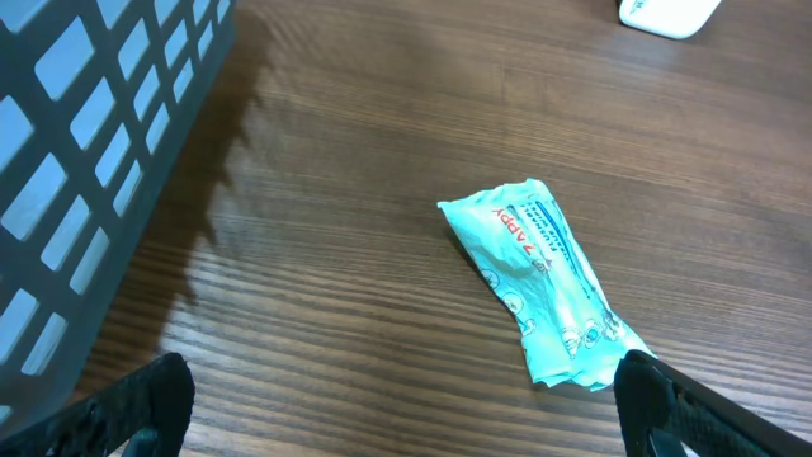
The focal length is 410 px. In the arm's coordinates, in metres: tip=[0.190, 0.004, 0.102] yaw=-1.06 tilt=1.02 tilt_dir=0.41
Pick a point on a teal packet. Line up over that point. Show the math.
Teal packet: at (546, 286)
Spot straight below the gripper: (363, 430)
Gap right in the image: about 0.083 m
Gap up in the image: about 0.062 m
Image right, in the arm's axes = (cos(yaw), sin(yaw)) = (cos(-1.06), sin(-1.06)) = (0.489, -0.872)
Image up, in the arm's axes = (-sin(yaw), cos(yaw)) = (0.872, 0.489)
Move = gap right * image right + gap up * image up = 0.083 * (0.489, -0.872) + 0.062 * (0.872, 0.489) = (0.095, -0.042) m
Goal = tip + move = (0.190, 0.004) + (0.095, -0.042) = (0.285, -0.038) m
Length of the move = sqrt(0.095^2 + (-0.042)^2) = 0.104 m
Already lined up (within 0.02 m)? 0.104 >= 0.02, so no
